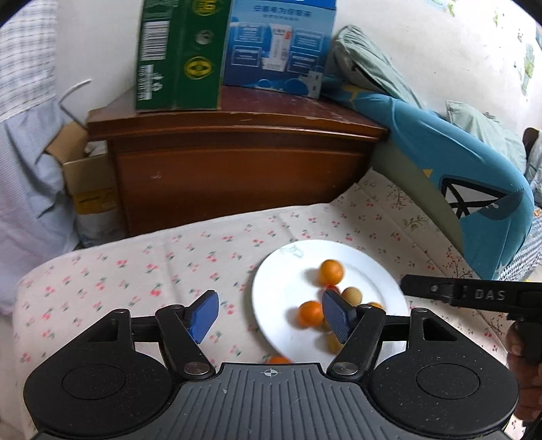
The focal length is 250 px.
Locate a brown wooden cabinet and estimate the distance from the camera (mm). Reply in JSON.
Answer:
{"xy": [234, 159], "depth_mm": 369}

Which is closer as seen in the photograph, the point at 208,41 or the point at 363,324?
the point at 363,324

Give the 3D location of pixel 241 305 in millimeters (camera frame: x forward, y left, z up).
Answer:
(283, 35, -82)

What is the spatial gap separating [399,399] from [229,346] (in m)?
0.226

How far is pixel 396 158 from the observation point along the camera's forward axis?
40.4cm

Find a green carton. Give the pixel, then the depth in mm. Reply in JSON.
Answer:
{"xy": [176, 54], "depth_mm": 235}

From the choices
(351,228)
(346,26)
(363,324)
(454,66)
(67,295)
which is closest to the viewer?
(363,324)

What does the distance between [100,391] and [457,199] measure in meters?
0.413

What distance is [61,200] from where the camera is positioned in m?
0.408

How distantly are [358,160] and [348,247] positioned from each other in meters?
0.184

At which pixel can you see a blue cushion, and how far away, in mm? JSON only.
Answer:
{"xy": [474, 190], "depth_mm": 266}

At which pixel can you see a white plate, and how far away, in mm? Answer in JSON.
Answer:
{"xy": [366, 267], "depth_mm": 348}

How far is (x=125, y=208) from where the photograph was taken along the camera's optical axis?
359mm

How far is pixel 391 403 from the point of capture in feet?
0.138

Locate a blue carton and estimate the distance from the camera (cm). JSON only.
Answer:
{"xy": [278, 47], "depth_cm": 45.5}

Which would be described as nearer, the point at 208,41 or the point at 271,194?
the point at 208,41

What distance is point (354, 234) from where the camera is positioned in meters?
0.423

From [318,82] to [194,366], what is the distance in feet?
1.945

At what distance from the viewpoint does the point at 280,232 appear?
1.284ft

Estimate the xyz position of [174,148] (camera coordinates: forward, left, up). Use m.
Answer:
(0.325, 0.137, 0.120)

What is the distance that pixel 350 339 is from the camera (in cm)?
7.5

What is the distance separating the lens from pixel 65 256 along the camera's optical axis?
26.8cm
